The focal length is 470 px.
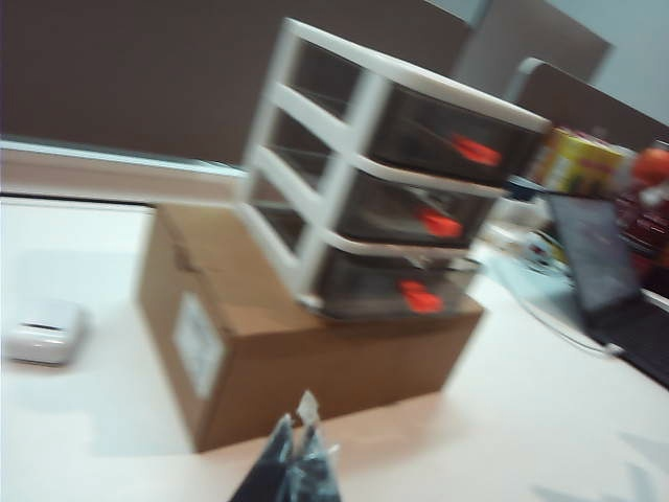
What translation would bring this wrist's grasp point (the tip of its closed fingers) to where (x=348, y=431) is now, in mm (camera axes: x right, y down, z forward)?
(13, 94, 256)

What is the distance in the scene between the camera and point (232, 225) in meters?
0.381

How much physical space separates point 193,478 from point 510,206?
0.901 meters

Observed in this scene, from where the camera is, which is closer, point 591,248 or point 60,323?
point 60,323

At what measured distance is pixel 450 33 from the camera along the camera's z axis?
2.678 ft

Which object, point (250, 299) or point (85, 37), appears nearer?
point (250, 299)

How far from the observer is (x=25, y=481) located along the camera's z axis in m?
0.242

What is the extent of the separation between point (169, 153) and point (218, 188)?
8.5 centimetres

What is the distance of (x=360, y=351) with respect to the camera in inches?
13.36

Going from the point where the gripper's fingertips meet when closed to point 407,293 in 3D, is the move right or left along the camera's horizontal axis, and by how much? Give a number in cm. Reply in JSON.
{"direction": "right", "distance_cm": 5.3}

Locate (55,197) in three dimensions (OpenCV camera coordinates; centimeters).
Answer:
(-30.6, -5.9, 50.8)

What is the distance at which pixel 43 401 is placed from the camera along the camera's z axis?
28.8cm

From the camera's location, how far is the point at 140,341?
36.0cm

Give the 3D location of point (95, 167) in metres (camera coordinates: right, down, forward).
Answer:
(-0.314, -0.107, 0.605)

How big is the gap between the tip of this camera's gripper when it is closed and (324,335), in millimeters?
213

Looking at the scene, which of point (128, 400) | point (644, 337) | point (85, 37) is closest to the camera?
point (128, 400)

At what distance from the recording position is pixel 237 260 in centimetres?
33.3

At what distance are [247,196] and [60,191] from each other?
0.873ft

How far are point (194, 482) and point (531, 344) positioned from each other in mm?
440

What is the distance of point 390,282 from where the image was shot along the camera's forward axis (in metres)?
0.318

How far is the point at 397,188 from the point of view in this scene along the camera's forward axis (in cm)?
30.2

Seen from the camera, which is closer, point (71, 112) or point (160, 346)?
point (160, 346)

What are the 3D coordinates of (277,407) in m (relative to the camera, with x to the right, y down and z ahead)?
(-0.044, 0.102, 0.314)

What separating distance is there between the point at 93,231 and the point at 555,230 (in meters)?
0.615

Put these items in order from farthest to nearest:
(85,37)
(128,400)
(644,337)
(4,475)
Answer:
(644,337) → (85,37) → (128,400) → (4,475)

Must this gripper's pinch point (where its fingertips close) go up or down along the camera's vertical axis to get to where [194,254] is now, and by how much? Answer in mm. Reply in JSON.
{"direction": "up", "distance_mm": 36}

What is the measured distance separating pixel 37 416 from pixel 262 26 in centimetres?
55.4
